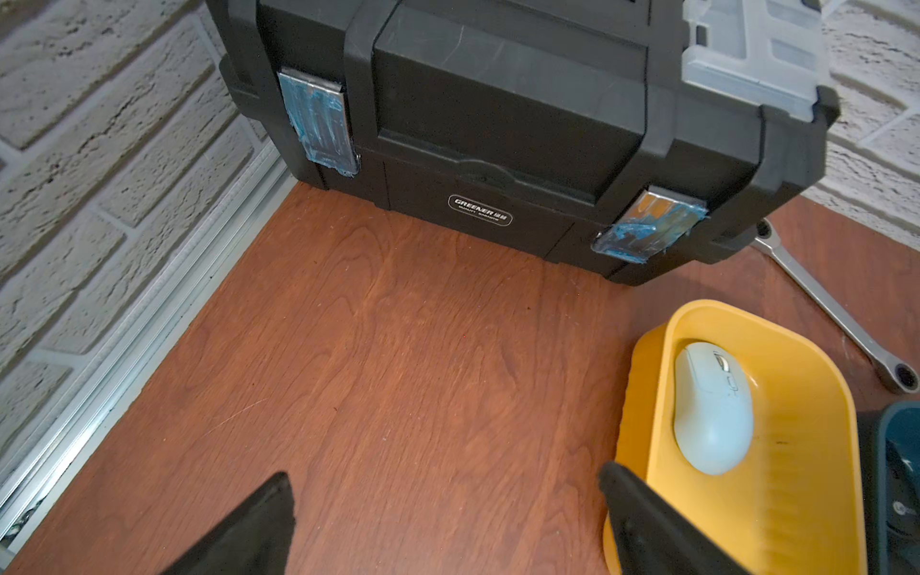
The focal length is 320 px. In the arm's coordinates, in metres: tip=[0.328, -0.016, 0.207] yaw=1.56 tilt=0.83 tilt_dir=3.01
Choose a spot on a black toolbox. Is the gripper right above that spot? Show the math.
Black toolbox: pixel (506, 118)
Spot straight below the gripper: (425, 437)
Offset right in the image ≈ 0.040 m
Offset up in the image ≈ 0.184 m
Image right, in the arm's axes = (cos(yaw), sin(yaw)) = (cos(1.56), sin(1.56)) = (0.011, 1.000)
Image up, in the arm's axes = (-sin(yaw), cos(yaw)) = (-1.000, 0.011)
Move = offset right × image right + offset up × image up = 0.040 × (0.011, 1.000) + 0.184 × (-1.000, 0.011) = (-0.184, 0.042) m
Goal = tip + move = (0.328, -0.016) + (-0.184, 0.042) = (0.144, 0.026) m
Length of the move = √((-0.184)² + 0.042²) = 0.189 m
Lined up (within 0.02 m)? 0.189 ≥ 0.02, so no
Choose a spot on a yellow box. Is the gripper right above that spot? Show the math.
Yellow box: pixel (781, 511)
Spot straight below the gripper: (425, 437)
Offset right in the image ≈ 0.311 m
Offset up in the image ≈ -0.060 m
Image right, in the arm's axes = (cos(yaw), sin(yaw)) = (cos(1.56), sin(1.56)) = (0.011, 1.000)
Image up, in the arm's axes = (-sin(yaw), cos(yaw)) = (-1.000, 0.011)
Move = offset right × image right + offset up × image up = 0.311 × (0.011, 1.000) + (-0.060) × (-1.000, 0.011) = (0.063, 0.310) m
Goal = tip + move = (0.328, -0.016) + (0.063, 0.310) = (0.391, 0.294) m
Length of the move = √(0.063² + 0.310²) = 0.316 m
Lined up (within 0.02 m)? 0.316 ≥ 0.02, so no
